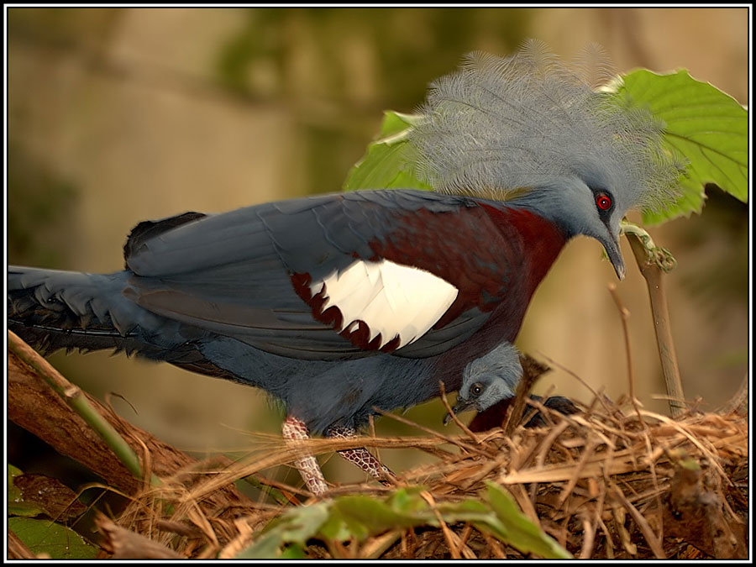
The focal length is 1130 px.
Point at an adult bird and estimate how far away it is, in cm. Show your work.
Position in the image: (375, 255)
Edges: (48, 351), (658, 144)
Size in the image = √((658 − 48)² + (351 − 144)²) = 644 px
True size ≈ 65.9 cm
Depth = focal length × true size ÷ size in the image = 1130 × 65.9 ÷ 644 = 115.6 cm
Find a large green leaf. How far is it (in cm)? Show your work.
Position in the image: (663, 96)
Edges: (354, 166), (747, 133)
Size in the image = √((747 − 354)² + (166 − 133)²) = 394 px
True size ≈ 43.2 cm
Depth = focal length × true size ÷ size in the image = 1130 × 43.2 ÷ 394 = 123.9 cm
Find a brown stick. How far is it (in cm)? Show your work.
Position in the image: (85, 441)
Edges: (7, 387), (251, 505)
Size in the image = √((251 − 7)² + (505 − 387)²) = 271 px
True size ≈ 26.1 cm
Depth = focal length × true size ÷ size in the image = 1130 × 26.1 ÷ 271 = 108.8 cm
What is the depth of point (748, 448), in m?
1.044
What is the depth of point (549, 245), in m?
1.223
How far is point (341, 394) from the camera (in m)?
1.158
